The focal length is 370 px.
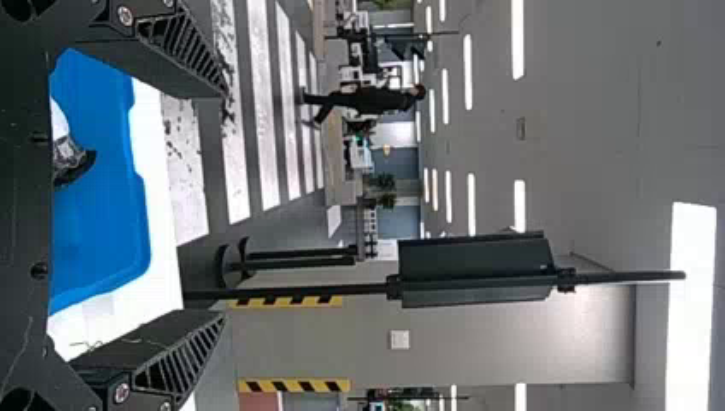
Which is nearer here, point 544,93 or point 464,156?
point 544,93

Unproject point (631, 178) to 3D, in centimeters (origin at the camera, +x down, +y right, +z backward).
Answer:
(-16.2, 173.4, -236.5)

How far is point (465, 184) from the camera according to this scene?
6.924 meters

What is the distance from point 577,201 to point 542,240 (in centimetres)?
163.0

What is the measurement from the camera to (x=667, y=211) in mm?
2065

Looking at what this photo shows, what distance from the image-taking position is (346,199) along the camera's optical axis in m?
7.275

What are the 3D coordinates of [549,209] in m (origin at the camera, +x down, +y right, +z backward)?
(0.055, 1.825, -3.601)

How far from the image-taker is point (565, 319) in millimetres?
2434

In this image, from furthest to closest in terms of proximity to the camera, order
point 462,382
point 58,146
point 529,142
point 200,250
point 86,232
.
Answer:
point 529,142 → point 462,382 → point 200,250 → point 86,232 → point 58,146

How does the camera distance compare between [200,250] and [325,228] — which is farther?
[325,228]

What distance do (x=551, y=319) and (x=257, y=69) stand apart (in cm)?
312.1

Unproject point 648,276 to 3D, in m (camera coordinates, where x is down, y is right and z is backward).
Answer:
(0.320, 1.261, -1.616)

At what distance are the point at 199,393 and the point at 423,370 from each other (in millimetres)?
1418

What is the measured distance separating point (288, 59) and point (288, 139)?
1.028m

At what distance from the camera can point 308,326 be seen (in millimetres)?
2534

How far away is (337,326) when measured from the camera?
99.32 inches

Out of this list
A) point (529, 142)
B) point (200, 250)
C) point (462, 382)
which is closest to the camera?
point (200, 250)

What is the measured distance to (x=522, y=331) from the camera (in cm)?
245.9

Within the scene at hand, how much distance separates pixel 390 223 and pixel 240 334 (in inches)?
356.68

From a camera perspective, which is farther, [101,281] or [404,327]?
[404,327]

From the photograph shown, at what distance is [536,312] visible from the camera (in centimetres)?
244.0

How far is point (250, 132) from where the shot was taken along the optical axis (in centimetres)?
314.6

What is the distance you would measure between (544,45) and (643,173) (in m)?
1.882
